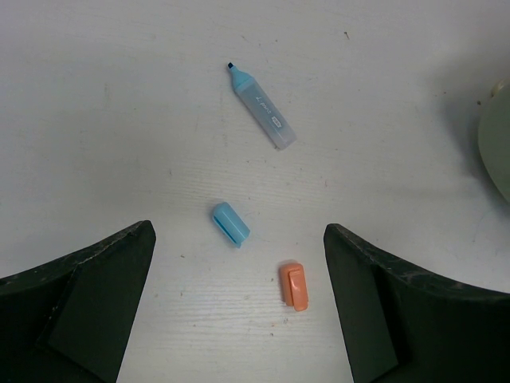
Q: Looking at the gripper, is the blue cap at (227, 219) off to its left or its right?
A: left
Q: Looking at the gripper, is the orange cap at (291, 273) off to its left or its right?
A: right
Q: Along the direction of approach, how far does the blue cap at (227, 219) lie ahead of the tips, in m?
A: approximately 0.087 m
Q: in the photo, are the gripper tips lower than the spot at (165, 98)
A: yep
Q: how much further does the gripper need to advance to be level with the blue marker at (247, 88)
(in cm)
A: approximately 20.3 cm
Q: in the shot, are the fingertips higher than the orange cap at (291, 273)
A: yep
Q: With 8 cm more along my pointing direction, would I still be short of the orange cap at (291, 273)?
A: nope
